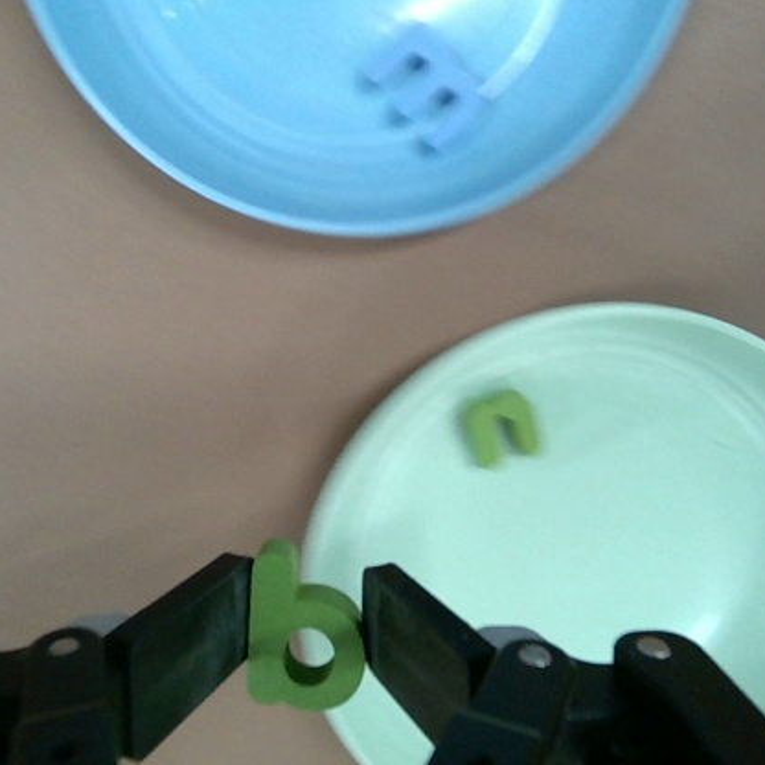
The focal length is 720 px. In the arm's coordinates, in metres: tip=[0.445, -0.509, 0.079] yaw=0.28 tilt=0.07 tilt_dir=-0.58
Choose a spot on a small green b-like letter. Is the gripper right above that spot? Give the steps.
Small green b-like letter: pixel (285, 607)
Spot straight below the gripper: (310, 600)
Error right in the image: about -0.004 m
Error up in the image: about 0.011 m
Image right, in the arm's axes = (cos(yaw), sin(yaw)) = (cos(0.28), sin(0.28)) = (0.961, 0.276)
Image up, in the arm's axes = (-sin(yaw), cos(yaw)) = (-0.276, 0.961)
Move = error right * image right + error up * image up = -0.004 * (0.961, 0.276) + 0.011 * (-0.276, 0.961) = (-0.007, 0.009) m
New position = tip + move = (0.445, -0.509) + (-0.007, 0.009) = (0.438, -0.500) m
Length of the move = sqrt((-0.007)^2 + 0.009^2) = 0.011 m
Lined up (within 0.02 m)? 0.011 < 0.02, so yes
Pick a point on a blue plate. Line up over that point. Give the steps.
Blue plate: pixel (346, 57)
Spot straight below the gripper: (310, 600)
Error right in the image: about 0.013 m
Error up in the image: about 0.139 m
Image right, in the arm's axes = (cos(yaw), sin(yaw)) = (cos(0.28), sin(0.28)) = (0.961, 0.276)
Image up, in the arm's axes = (-sin(yaw), cos(yaw)) = (-0.276, 0.961)
Move = error right * image right + error up * image up = 0.013 * (0.961, 0.276) + 0.139 * (-0.276, 0.961) = (-0.026, 0.137) m
New position = tip + move = (0.445, -0.509) + (-0.026, 0.137) = (0.419, -0.372) m
Length of the move = sqrt((-0.026)^2 + 0.137^2) = 0.139 m
Lined up to begin with (within 0.02 m)? 0.139 >= 0.02, so no
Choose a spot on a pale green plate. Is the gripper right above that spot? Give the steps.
Pale green plate: pixel (703, 499)
Spot straight below the gripper: (310, 600)
Error right in the image: about 0.140 m
Error up in the image: about -0.014 m (measured in the arm's xy plane; from this camera angle, the point appears above the landing spot)
Image right, in the arm's axes = (cos(yaw), sin(yaw)) = (cos(0.28), sin(0.28)) = (0.961, 0.276)
Image up, in the arm's axes = (-sin(yaw), cos(yaw)) = (-0.276, 0.961)
Move = error right * image right + error up * image up = 0.140 * (0.961, 0.276) + (-0.014) * (-0.276, 0.961) = (0.138, 0.025) m
New position = tip + move = (0.445, -0.509) + (0.138, 0.025) = (0.583, -0.484) m
Length of the move = sqrt(0.138^2 + 0.025^2) = 0.140 m
Lined up (within 0.02 m)? 0.140 >= 0.02, so no
